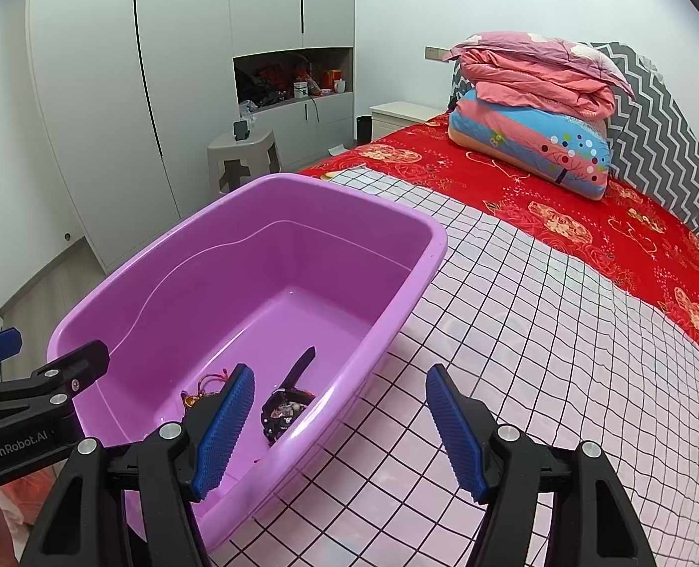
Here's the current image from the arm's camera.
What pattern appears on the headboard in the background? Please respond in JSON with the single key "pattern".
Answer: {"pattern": "zigzag chevron"}
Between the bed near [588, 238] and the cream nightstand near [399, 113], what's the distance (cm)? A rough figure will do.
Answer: 131
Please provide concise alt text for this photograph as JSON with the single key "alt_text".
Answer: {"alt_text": "A large purple plastic tub holding a few small items in a bedroom, with black and blue gripper jaws in the foreground."}
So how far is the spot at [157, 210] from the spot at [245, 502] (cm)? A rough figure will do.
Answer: 165
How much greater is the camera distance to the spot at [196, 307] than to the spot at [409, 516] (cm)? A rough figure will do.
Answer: 9
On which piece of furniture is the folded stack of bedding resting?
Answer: On the bed
